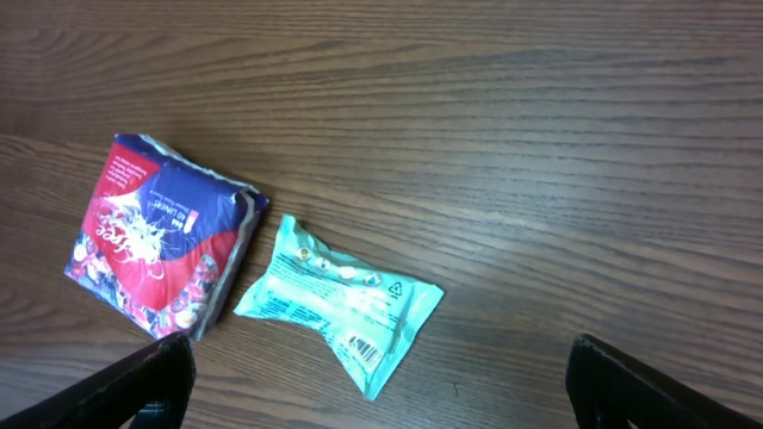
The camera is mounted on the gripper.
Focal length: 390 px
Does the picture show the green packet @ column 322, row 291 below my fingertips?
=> no
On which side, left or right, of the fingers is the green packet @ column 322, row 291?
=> left
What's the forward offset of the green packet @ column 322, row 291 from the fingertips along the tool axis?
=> 0.145m
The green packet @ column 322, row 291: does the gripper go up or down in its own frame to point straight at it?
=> down
